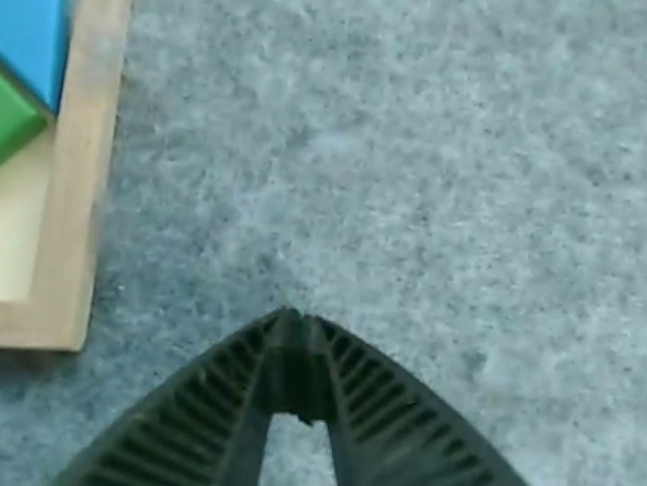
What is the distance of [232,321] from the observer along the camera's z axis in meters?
0.147

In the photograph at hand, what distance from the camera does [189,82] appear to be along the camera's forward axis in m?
0.158

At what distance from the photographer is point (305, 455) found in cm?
14.1

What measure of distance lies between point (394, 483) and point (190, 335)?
74mm

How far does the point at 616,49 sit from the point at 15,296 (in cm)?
15.6

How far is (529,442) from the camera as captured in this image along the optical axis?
0.143m

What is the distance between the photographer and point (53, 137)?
0.151m

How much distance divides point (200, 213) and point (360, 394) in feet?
0.223

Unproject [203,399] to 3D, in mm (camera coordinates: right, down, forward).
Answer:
(-18, 24, 101)

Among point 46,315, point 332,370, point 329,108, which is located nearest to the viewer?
point 332,370

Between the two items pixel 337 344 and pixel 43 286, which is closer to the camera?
pixel 337 344

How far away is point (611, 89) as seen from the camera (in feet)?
0.526

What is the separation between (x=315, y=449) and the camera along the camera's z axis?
0.464ft

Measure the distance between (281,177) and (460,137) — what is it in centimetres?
4.5

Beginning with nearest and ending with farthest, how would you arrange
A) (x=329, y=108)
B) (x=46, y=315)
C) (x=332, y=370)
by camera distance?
(x=332, y=370)
(x=46, y=315)
(x=329, y=108)

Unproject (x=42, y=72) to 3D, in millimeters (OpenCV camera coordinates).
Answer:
(-63, -38, 147)

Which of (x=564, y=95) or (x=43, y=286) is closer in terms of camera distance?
(x=43, y=286)

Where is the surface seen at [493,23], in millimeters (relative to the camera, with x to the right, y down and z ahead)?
(44, -56, 163)

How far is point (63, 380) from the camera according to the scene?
143 millimetres

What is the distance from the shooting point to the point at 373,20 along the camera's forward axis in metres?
0.162

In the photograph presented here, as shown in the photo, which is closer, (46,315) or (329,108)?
(46,315)

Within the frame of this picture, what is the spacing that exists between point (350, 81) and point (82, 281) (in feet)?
0.254

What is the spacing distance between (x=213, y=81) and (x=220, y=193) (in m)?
0.029
